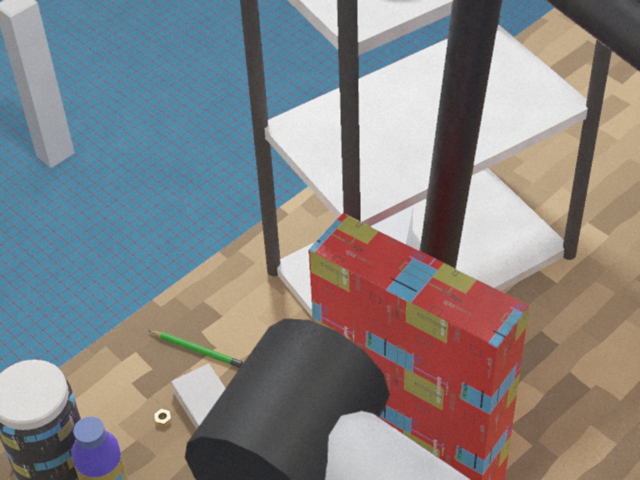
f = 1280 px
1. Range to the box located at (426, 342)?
1.17m
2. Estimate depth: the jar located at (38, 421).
1.27m
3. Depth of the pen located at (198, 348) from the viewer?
1.48m
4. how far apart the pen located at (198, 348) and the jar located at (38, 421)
0.26m
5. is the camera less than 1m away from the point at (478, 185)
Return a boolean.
False
